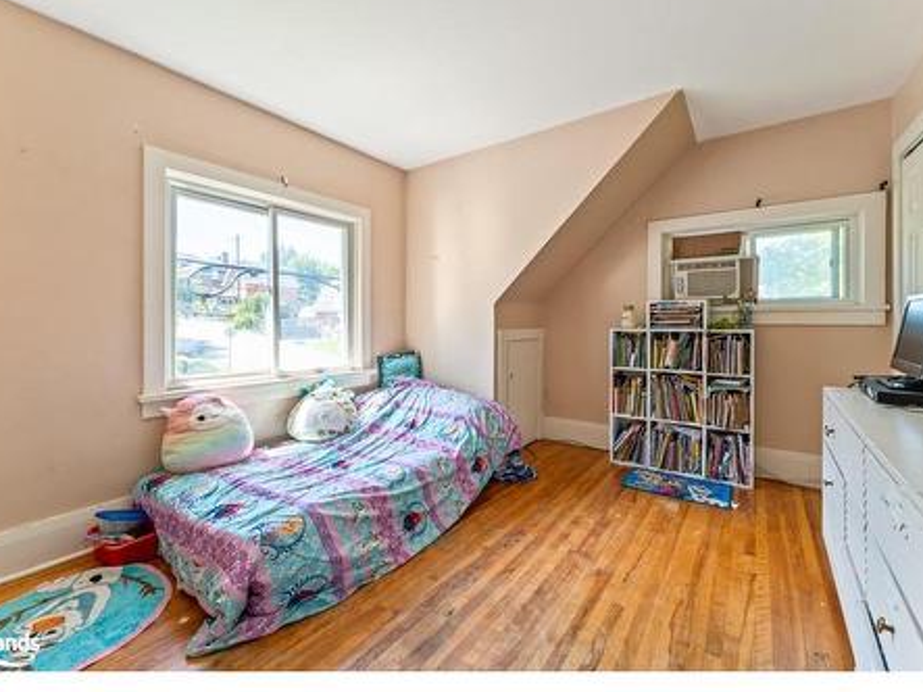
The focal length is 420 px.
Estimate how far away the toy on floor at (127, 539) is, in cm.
184.4
